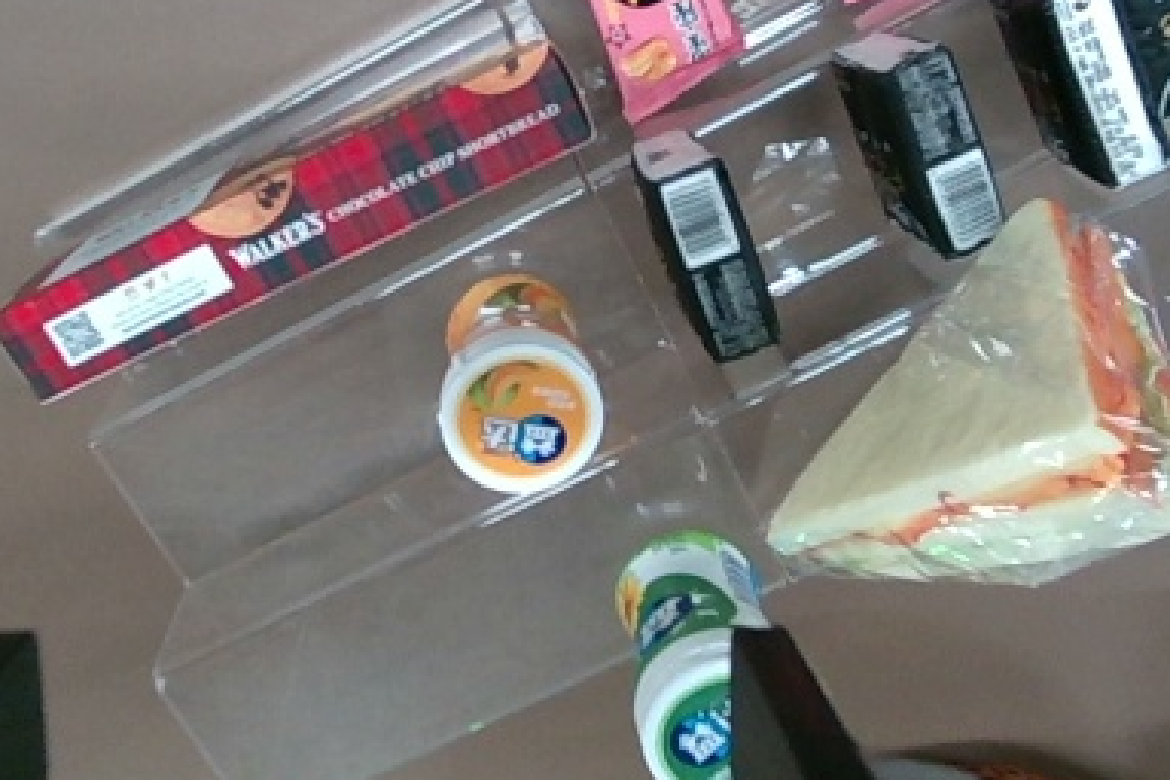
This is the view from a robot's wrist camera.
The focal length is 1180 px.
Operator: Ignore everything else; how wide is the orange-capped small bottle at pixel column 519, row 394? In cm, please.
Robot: 5.0 centimetres or so.
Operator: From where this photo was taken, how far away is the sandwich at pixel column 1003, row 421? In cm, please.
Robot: Roughly 33.1 centimetres.
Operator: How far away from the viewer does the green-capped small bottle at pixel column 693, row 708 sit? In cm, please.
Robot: Roughly 35.0 centimetres.
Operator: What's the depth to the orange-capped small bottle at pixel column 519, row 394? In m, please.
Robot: Maybe 0.389 metres.
